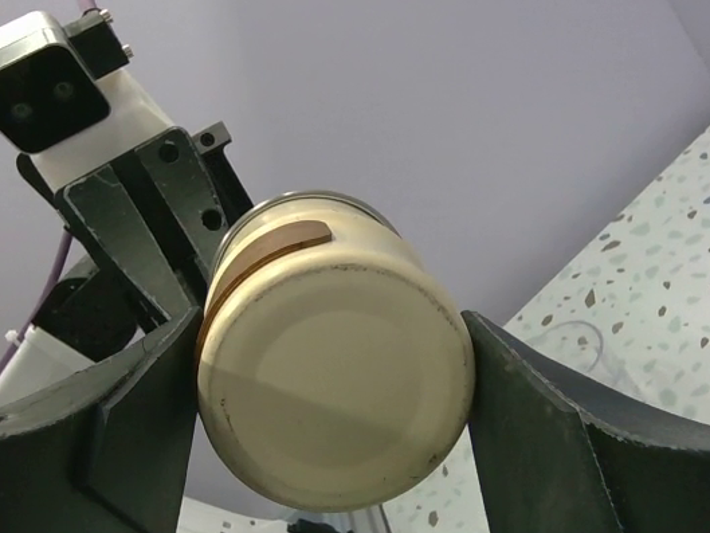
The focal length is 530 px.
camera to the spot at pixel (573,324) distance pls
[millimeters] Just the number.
666

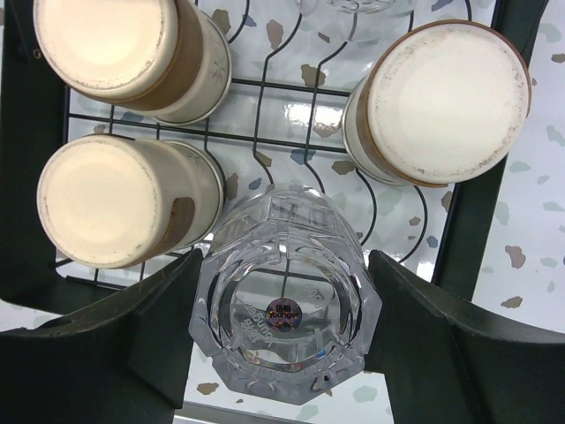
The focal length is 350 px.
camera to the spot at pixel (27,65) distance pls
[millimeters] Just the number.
208

